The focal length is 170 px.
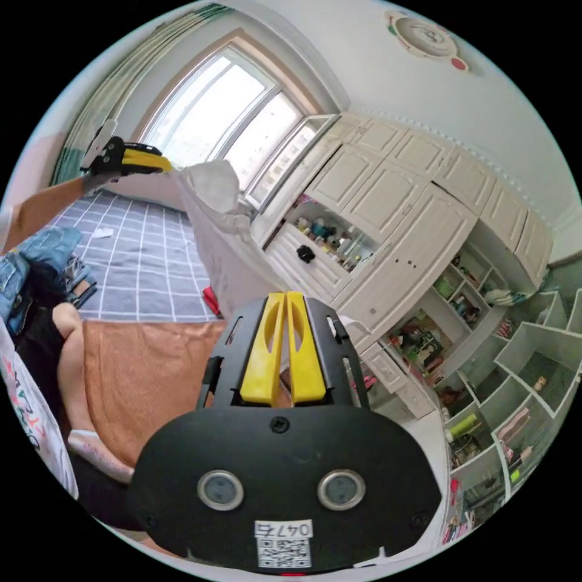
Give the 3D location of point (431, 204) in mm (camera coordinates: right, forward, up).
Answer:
(1052, 922, 690)

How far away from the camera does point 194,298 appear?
2.926 feet

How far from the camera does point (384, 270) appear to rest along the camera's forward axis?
1.17m

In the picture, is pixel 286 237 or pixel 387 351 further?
pixel 286 237

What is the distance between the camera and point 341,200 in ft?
4.42

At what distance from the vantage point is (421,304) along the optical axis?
4.566 ft

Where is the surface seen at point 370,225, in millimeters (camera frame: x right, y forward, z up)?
(624, 1218, 560)

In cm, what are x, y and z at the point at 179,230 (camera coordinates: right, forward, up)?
(-102.8, 126.8, 58.5)

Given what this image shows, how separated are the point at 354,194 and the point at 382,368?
4.744ft

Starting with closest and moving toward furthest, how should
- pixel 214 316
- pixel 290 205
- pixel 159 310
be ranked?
pixel 159 310
pixel 214 316
pixel 290 205

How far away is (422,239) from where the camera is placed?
992 mm

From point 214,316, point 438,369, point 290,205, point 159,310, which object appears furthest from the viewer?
point 290,205

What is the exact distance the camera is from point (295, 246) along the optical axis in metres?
1.62

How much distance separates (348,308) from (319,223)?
90.9 centimetres

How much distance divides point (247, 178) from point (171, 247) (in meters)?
1.67

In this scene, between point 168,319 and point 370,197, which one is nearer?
point 168,319

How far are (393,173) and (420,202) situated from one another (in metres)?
0.36

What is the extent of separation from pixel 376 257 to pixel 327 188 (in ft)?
2.72

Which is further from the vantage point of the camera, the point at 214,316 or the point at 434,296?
the point at 434,296

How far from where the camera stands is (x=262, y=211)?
1.93 metres

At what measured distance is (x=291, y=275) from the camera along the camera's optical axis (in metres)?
1.63

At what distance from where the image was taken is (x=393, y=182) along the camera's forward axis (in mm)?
1082

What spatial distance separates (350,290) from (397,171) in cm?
111.8
